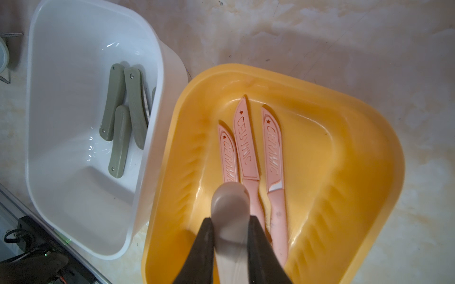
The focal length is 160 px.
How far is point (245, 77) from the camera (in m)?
0.129
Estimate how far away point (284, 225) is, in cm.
18.4
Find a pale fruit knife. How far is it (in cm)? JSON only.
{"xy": [229, 199], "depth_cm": 9.0}
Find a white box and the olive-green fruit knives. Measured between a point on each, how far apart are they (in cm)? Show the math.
White box: pixel (74, 197), depth ≈ 22.4 cm
Olive-green fruit knives: pixel (118, 140), depth ≈ 23.1 cm
Difference in the image plane ≈ 9.4 cm
Depth difference = 23.1 − 22.4 = 0.7 cm
Straight-line distance = √(difference in the image plane² + depth difference²) = √(9.4² + 0.7²) = 9.4 cm
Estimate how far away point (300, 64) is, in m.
0.162
